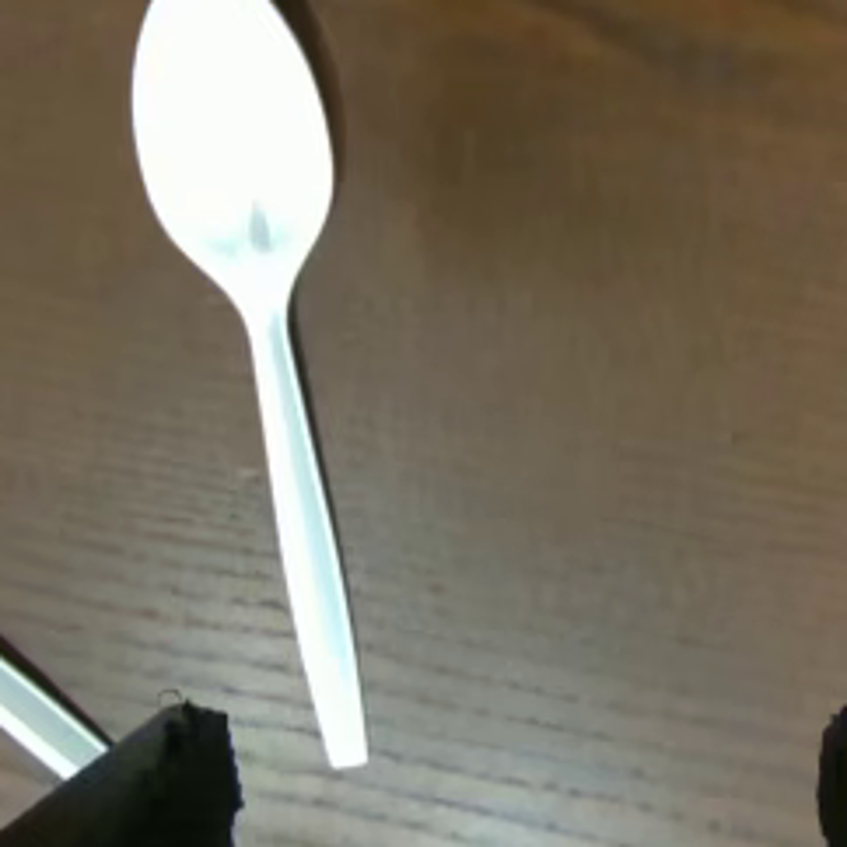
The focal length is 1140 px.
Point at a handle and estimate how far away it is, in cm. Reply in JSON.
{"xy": [292, 467], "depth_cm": 24.1}
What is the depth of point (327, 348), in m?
0.239
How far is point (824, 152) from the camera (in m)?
0.241
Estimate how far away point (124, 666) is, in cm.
24.4
